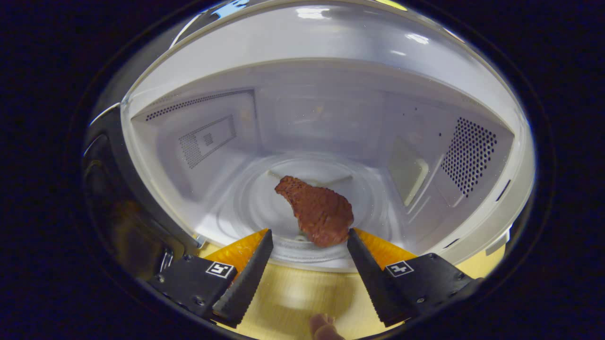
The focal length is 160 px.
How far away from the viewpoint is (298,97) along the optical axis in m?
0.280

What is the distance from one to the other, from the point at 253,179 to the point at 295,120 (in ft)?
0.556

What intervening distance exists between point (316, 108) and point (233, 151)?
7.75 inches

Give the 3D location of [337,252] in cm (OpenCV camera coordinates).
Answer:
(3.6, 9.9, 14.3)

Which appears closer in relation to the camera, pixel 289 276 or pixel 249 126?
pixel 289 276

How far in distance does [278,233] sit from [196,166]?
6.09 inches

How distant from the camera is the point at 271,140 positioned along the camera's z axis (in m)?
0.349

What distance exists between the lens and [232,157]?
0.885 ft

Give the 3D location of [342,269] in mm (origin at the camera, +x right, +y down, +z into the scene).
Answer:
(43, 123, 135)

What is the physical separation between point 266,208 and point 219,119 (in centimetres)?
18.7

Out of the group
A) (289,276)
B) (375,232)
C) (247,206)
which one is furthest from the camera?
(247,206)

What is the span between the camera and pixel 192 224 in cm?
15.1

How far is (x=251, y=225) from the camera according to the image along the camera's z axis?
17.4cm

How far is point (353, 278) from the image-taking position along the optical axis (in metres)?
0.141

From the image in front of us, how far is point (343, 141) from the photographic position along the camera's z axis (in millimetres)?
322

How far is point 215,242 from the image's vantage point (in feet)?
0.496

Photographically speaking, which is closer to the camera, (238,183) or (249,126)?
(238,183)

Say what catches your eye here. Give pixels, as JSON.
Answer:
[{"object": "glass turntable", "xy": [264, 199]}]
